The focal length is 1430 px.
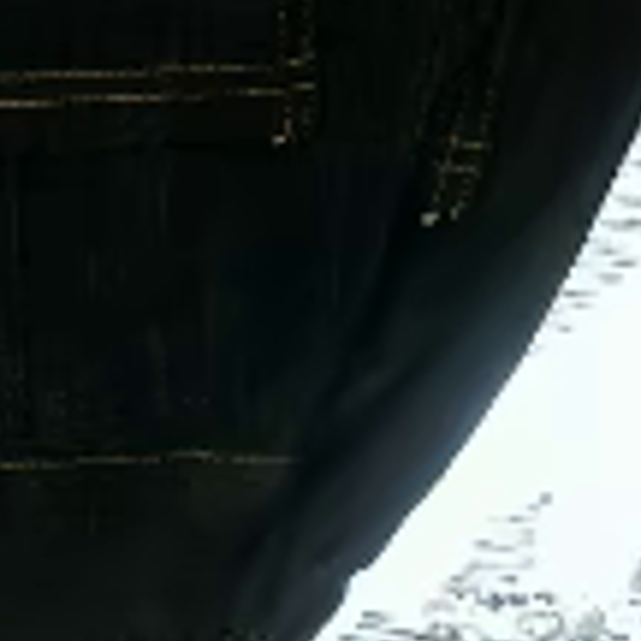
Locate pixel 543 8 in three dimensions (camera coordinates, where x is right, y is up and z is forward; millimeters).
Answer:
(46, 64, 297)

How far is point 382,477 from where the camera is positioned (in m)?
0.32

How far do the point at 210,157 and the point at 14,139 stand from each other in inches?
1.77

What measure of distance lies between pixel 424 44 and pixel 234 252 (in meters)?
0.06

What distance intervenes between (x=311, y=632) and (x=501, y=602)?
45 mm

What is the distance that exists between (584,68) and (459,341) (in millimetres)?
62

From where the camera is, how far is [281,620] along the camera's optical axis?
12.97 inches

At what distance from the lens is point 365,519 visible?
1.055 ft

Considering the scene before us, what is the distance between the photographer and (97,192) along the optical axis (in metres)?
0.33

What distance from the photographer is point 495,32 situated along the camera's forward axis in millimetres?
298

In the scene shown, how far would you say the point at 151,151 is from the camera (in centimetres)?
32.3

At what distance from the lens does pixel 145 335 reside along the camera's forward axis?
32.1cm

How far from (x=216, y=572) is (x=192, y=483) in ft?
0.07

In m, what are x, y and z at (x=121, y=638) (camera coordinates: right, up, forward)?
(-0.047, -0.076, 0.335)

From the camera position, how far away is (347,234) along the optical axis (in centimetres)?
30.2

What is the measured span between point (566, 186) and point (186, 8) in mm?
92

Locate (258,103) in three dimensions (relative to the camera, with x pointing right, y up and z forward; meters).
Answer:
(-0.013, 0.047, 0.317)

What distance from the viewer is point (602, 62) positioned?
11.73 inches
